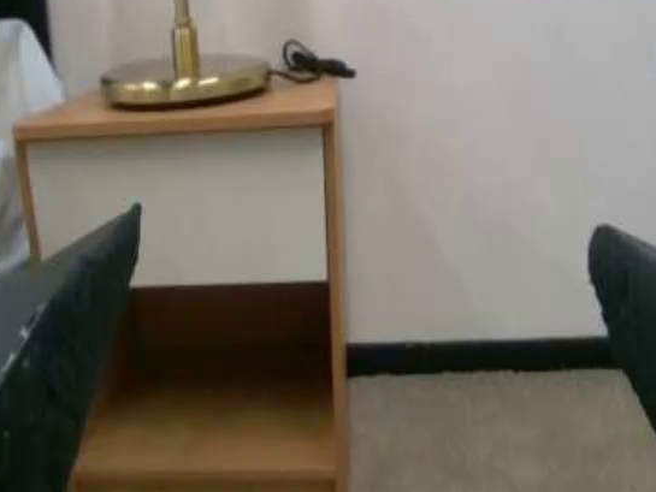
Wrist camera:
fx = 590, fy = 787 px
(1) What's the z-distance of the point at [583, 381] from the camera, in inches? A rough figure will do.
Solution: Estimated at 42 in.
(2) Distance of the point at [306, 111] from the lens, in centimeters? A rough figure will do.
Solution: Depth: 68 cm.
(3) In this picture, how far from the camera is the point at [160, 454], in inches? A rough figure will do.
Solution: It's roughly 33 in from the lens.
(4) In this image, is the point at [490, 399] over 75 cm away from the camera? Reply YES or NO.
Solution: YES
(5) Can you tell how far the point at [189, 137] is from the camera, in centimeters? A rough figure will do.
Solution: 69 cm or so.
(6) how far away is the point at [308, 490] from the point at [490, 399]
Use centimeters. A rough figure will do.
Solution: Looks like 38 cm.
